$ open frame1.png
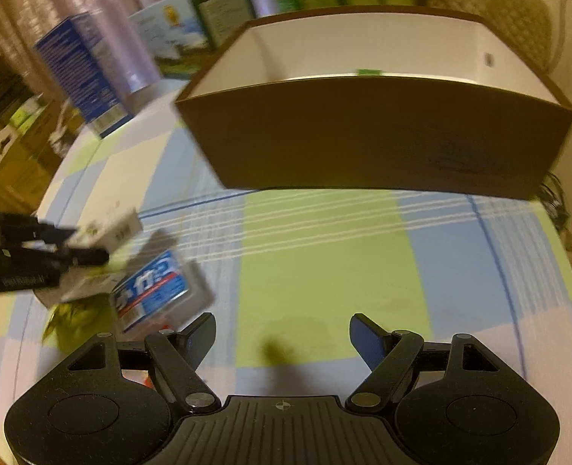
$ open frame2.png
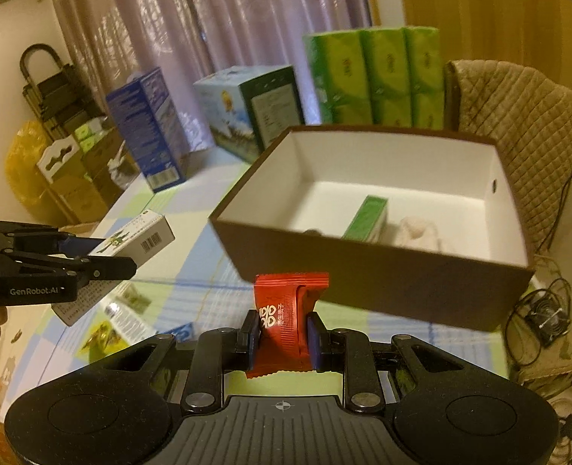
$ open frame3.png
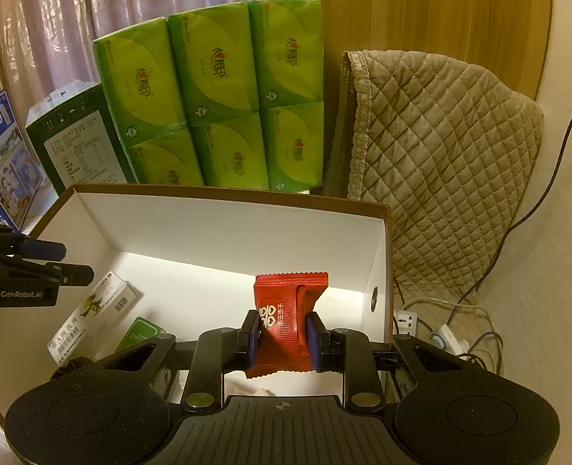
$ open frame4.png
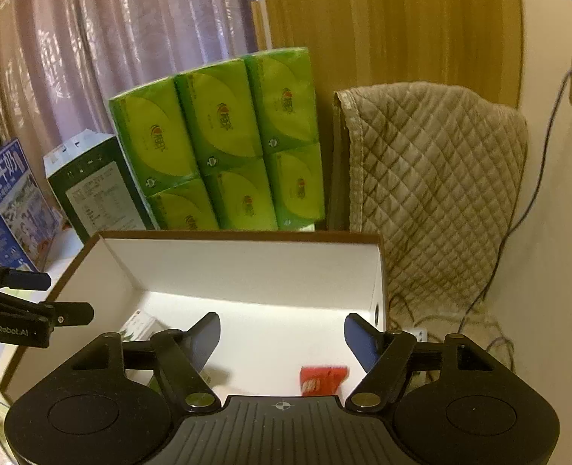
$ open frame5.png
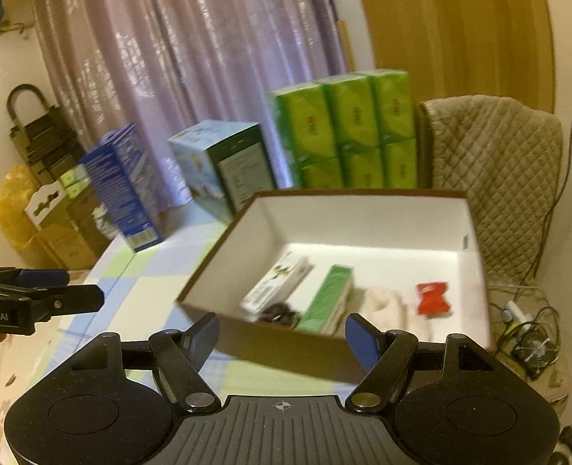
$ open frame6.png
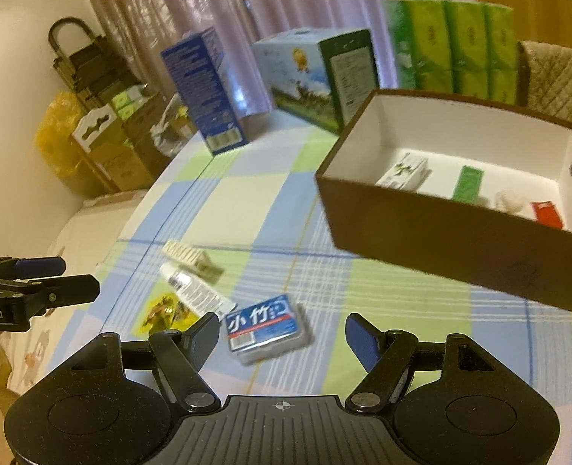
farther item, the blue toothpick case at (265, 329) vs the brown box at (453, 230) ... the blue toothpick case
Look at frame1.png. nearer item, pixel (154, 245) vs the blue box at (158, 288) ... the blue box at (158, 288)
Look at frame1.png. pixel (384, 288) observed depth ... 20.6 centimeters
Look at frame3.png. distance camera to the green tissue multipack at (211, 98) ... 27.6 centimeters
